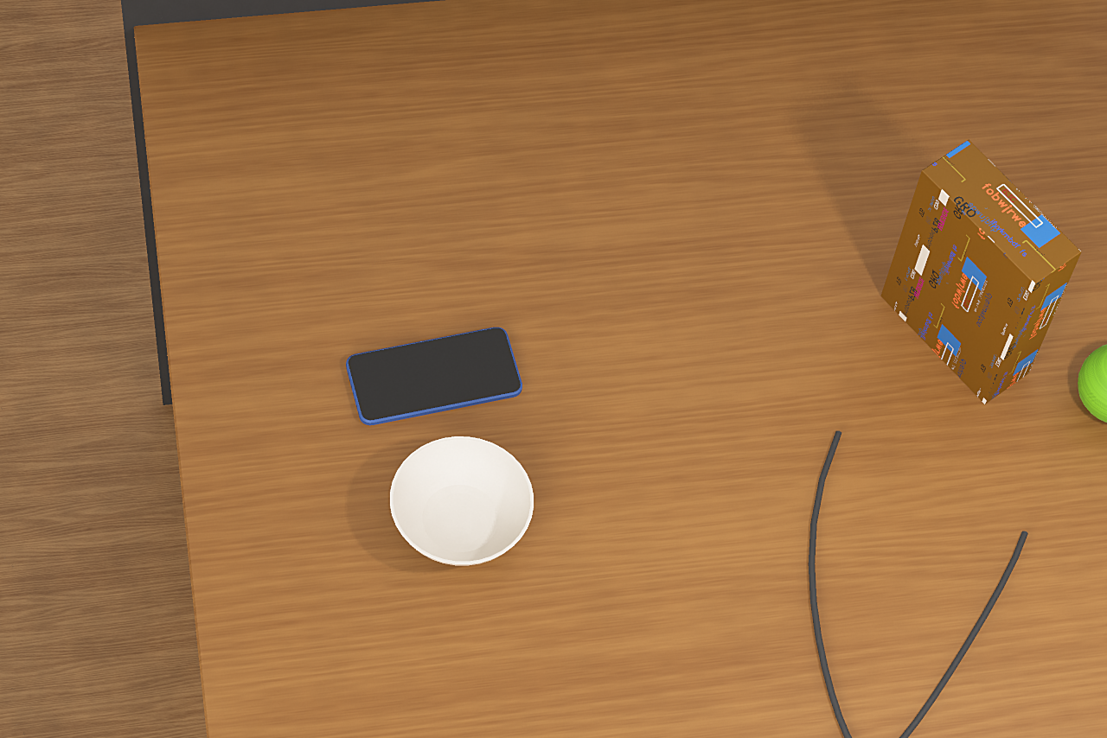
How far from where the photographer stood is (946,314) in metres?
2.656

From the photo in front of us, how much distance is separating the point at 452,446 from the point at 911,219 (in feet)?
1.570

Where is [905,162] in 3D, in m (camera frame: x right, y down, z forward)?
(0.356, -0.209, 2.826)

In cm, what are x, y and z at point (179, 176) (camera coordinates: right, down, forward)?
(-36.9, -19.0, 275.6)

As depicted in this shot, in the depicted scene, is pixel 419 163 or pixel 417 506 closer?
pixel 417 506

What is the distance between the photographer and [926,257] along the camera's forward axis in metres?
2.629

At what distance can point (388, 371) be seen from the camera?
265.3 cm

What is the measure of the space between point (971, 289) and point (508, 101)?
0.531 m

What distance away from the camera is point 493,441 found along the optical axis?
8.636ft

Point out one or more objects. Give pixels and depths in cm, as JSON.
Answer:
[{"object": "bowl", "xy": [461, 500], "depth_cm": 259.4}]

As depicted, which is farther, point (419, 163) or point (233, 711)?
point (419, 163)

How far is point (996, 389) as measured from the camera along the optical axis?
267.6cm

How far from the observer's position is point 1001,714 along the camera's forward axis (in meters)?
2.528

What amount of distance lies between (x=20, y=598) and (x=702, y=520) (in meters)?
1.107

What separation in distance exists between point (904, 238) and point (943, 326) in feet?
0.315

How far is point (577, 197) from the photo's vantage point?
9.111ft

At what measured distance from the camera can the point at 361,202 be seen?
2.756 meters
